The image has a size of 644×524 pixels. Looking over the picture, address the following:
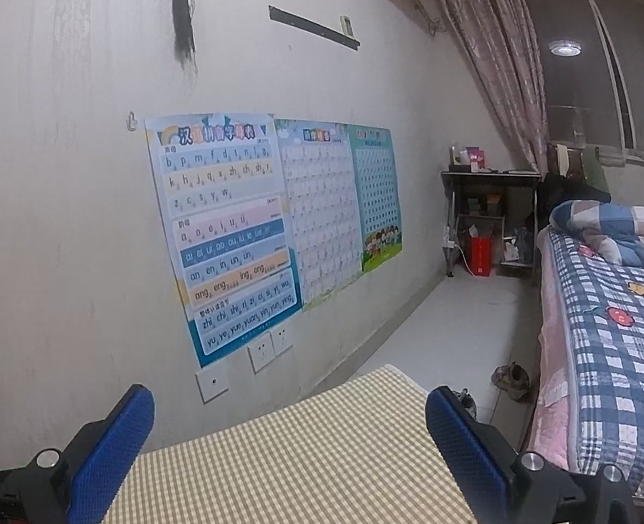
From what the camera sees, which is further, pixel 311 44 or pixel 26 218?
pixel 311 44

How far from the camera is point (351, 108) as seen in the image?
1.227 meters

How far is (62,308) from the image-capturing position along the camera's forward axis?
482 mm

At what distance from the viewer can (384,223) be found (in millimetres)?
1488

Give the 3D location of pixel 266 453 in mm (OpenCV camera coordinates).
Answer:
(-74, 267, 413)

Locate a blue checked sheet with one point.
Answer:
[627, 365]

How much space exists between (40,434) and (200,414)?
1.365ft

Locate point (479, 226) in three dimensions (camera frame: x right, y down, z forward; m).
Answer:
(1.178, -0.286, 2.323)

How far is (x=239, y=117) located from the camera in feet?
2.630

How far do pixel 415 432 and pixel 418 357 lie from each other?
105.5 centimetres

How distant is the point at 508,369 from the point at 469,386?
0.176 meters

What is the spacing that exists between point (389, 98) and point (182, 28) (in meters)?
1.128

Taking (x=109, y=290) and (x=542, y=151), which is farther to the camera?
(x=542, y=151)

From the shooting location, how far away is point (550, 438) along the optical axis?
33.4cm

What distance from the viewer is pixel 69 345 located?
492mm

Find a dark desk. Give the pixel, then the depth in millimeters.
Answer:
[491, 212], 2298 millimeters

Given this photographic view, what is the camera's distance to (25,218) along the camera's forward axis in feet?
1.365

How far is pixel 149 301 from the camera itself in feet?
2.100

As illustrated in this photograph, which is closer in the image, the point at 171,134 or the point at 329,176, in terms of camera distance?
the point at 171,134

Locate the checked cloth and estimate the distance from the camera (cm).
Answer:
(289, 502), 32.6 cm
